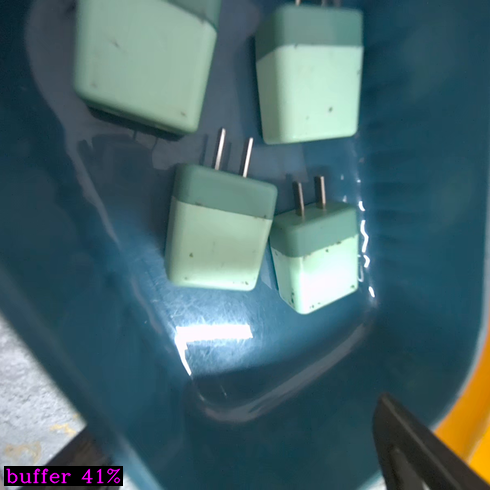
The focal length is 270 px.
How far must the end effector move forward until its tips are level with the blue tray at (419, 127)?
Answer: Approximately 7.3 cm
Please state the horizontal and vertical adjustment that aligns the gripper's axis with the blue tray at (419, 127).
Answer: Right: 7.6 cm, up: 7.8 cm
